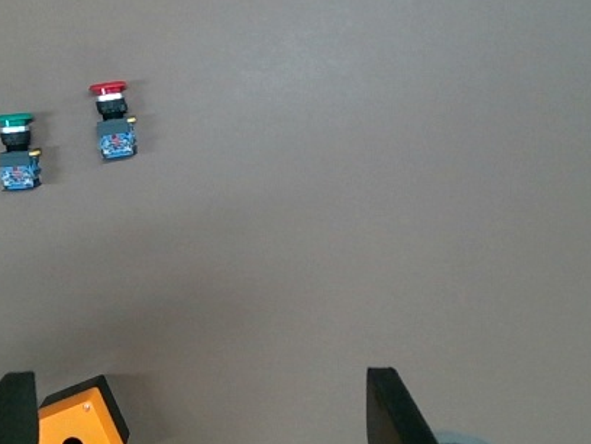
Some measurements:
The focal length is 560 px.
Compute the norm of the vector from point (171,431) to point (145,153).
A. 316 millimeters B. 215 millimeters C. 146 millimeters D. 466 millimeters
A.
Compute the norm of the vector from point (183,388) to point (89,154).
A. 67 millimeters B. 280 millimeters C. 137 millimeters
B.
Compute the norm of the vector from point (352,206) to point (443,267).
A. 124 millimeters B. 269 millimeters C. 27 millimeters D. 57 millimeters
A.
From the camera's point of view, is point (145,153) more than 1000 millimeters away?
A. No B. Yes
A.
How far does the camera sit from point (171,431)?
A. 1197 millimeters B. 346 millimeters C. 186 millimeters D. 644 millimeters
D.
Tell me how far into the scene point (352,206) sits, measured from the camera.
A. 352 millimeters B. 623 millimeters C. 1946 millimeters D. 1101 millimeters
B.
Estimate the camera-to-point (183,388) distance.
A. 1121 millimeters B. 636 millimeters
B.
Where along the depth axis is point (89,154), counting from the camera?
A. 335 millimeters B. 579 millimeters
B.
